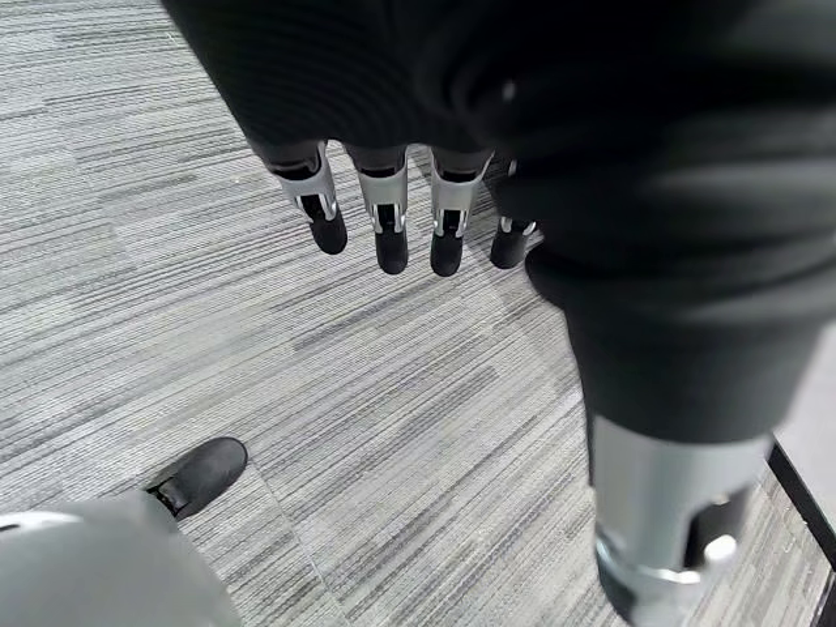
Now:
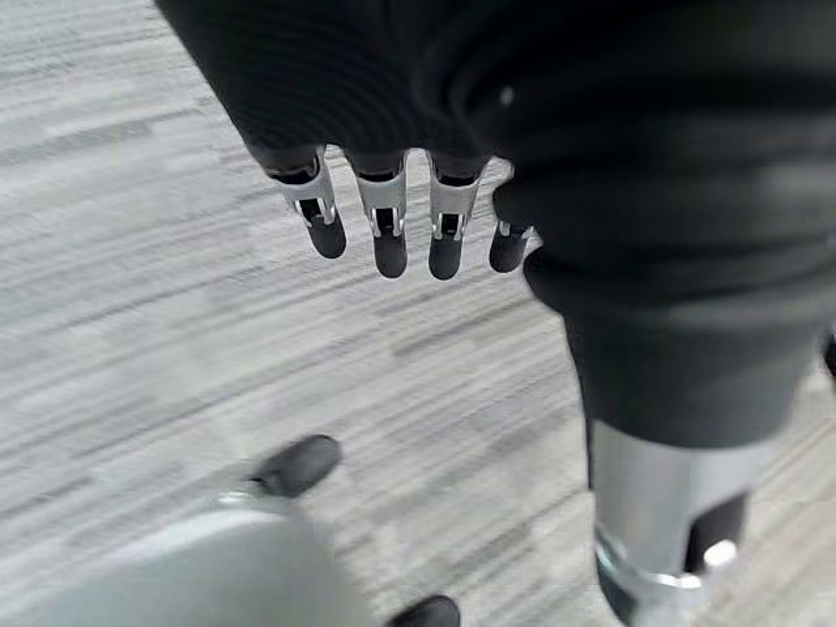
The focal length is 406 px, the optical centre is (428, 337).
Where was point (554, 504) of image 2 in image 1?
[469, 471]
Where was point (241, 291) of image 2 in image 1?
[112, 296]
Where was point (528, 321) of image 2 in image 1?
[426, 304]
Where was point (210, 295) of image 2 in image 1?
[75, 302]
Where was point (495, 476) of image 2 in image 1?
[411, 453]
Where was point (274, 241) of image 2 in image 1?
[146, 240]
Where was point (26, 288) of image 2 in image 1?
out of view
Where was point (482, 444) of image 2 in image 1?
[394, 425]
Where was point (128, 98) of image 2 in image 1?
out of view
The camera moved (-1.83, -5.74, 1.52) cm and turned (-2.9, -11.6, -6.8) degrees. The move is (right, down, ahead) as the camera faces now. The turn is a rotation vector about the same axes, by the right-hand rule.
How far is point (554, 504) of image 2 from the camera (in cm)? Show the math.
Same point in image 1: (469, 471)
Lens distortion: small
Corrected for the turn = (469, 471) rotated by (2.9, 11.6, 6.8) degrees = (538, 462)
Disparity in y = 462 - 504 = -42 px
Pixels from centre = 462 - 337 = 125 px
Depth = (focal length · move down - pixels from centre · move ahead) / disparity = (406 · (-5.74) - 125 · 1.52) / (-42) = (-2330.44 - 190) / (-42) = -2520.44 / (-42) = 60.0 cm
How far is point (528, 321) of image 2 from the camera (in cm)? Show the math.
Same point in image 1: (426, 304)
Lens distortion: small
Corrected for the turn = (426, 304) rotated by (2.9, 11.6, 6.8) degrees = (515, 287)
Disparity in y = 287 - 321 = -34 px
Pixels from centre = 287 - 337 = -50 px
Depth = (focal length · move down - pixels from centre · move ahead) / disparity = (406 · (-5.74) - (-50) · 1.52) / (-34) = (-2330.44 - (-76)) / (-34) = -2254.44 / (-34) = 66.3 cm
